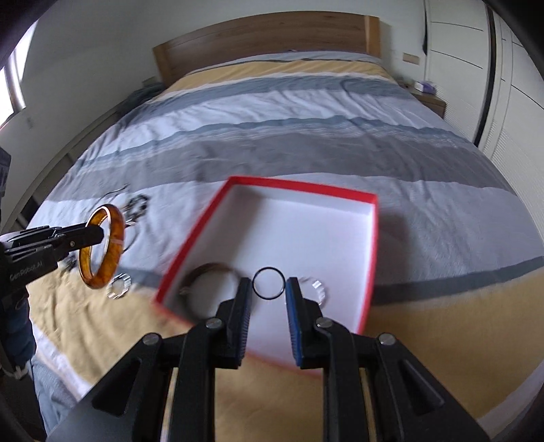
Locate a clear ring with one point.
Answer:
(318,288)

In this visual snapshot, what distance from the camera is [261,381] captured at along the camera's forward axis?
15.6 cm

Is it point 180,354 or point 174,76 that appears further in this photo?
point 174,76

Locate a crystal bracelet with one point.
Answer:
[119,286]

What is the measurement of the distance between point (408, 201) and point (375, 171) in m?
0.08

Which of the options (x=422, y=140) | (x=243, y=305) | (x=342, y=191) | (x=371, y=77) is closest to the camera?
(x=243, y=305)

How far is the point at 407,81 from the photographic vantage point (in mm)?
1139

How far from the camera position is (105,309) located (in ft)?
0.69

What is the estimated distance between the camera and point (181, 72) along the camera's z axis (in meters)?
1.30

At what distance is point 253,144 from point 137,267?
1.062 feet

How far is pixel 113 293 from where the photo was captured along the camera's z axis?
228 mm

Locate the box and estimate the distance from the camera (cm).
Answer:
(306,231), 25.7 cm

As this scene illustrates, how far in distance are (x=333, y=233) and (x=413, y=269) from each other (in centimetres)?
11.1

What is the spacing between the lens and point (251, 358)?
172mm

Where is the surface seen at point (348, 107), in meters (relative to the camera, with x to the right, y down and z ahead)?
(0.234, -0.358, 0.511)

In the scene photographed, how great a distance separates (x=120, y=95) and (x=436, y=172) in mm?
2307

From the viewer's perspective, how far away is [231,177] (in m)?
0.29

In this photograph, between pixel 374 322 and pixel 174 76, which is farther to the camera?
pixel 174 76

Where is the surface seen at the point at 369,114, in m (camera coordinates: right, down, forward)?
(0.283, -0.322, 0.475)

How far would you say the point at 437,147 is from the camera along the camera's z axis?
346 millimetres

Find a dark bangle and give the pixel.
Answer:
(204, 275)

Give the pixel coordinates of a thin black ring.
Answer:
[269, 282]

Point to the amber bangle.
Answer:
(102, 248)
